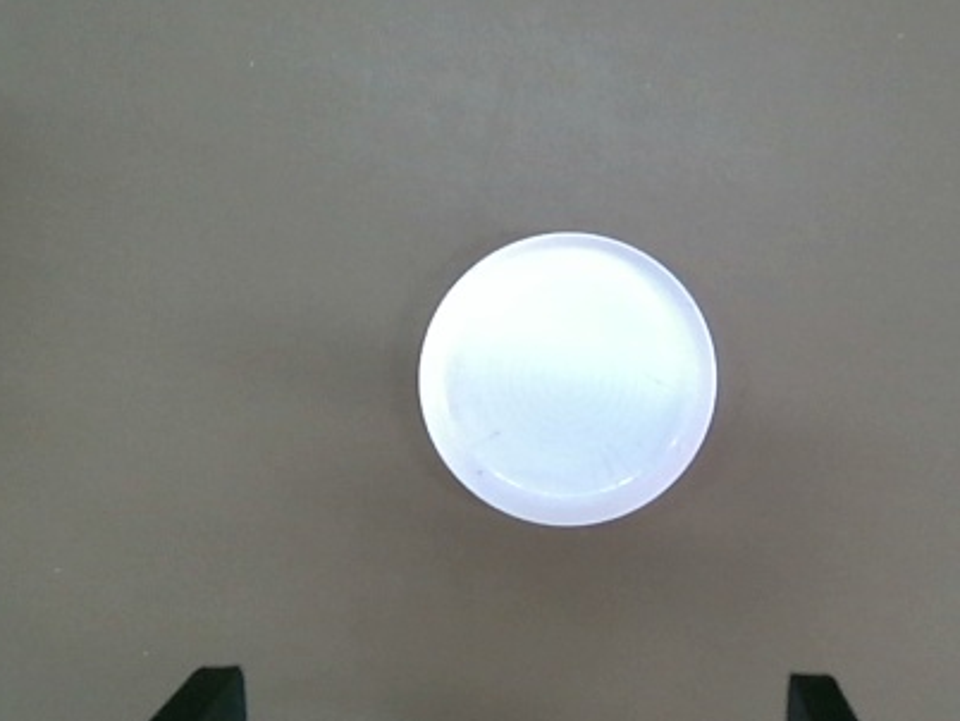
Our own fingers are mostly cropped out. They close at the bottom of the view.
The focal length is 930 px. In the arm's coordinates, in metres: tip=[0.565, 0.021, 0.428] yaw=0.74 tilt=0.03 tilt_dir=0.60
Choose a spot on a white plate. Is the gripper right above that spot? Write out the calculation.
White plate: at (567, 383)
Where the gripper would land: (541, 373)
Error right in the image ≈ 0.017 m
Error up in the image ≈ -0.007 m
Image right, in the arm's axes = (cos(yaw), sin(yaw)) = (cos(0.74), sin(0.74)) = (0.738, 0.674)
Image up, in the arm's axes = (-sin(yaw), cos(yaw)) = (-0.674, 0.738)
Move = error right · image right + error up · image up = 0.017 · (0.738, 0.674) + (-0.007) · (-0.674, 0.738) = (0.017, 0.006) m
Target = tip + move = (0.565, 0.021) + (0.017, 0.006) = (0.582, 0.027) m
Length of the move = √(0.017² + 0.006²) = 0.018 m
Lined up (within 0.02 m)? 0.018 < 0.02, so yes
